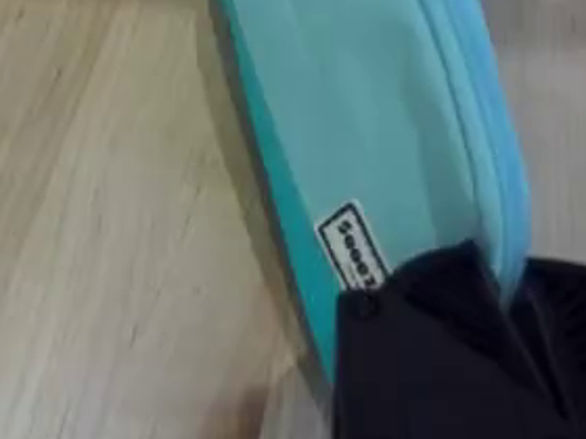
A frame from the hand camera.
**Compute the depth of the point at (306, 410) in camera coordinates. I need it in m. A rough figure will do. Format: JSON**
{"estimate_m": 0.26}

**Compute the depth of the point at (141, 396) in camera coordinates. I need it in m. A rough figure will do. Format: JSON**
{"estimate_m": 0.25}

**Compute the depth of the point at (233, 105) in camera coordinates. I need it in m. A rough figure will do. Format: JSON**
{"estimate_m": 0.30}

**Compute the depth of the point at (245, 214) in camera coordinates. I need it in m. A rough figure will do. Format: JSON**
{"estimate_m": 0.28}

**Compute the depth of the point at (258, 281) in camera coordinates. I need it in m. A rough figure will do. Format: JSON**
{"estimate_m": 0.27}

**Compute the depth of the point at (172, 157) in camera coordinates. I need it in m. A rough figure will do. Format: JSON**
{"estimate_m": 0.29}

